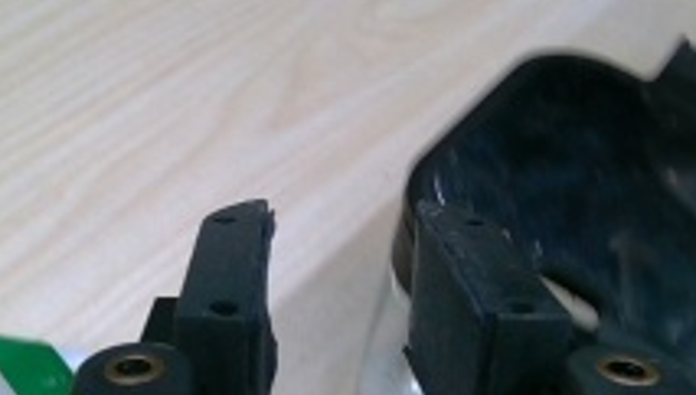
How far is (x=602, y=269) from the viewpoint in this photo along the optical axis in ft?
0.41

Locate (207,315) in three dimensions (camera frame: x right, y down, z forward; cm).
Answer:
(-1.6, 1.3, 7.7)

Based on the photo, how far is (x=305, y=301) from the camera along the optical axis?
216 millimetres

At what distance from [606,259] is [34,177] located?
18.7 cm

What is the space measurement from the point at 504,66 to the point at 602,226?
0.638 ft

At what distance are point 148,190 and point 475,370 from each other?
7.06 inches

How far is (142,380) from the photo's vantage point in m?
0.07

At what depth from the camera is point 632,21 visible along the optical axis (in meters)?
0.35

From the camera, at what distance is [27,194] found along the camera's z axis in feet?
0.75

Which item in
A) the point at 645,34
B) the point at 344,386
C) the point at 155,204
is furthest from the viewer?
the point at 645,34

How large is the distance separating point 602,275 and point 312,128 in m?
0.16

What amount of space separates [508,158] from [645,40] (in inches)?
9.36

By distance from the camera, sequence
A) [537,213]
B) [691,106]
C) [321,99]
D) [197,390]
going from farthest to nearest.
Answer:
[321,99] → [691,106] → [537,213] → [197,390]

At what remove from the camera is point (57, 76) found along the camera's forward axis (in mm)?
272

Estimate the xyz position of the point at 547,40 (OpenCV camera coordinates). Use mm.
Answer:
(89, -70, 333)

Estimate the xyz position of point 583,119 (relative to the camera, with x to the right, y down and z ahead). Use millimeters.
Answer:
(48, -16, 151)

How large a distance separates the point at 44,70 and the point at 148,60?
4.0cm

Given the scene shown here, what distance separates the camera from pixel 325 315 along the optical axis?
0.701 feet

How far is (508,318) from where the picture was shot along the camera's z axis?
78 mm

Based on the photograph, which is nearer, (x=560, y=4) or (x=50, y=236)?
(x=50, y=236)

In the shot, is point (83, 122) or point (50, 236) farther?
point (83, 122)

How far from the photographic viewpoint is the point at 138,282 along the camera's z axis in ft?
0.70

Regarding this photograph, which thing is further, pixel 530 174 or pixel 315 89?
pixel 315 89
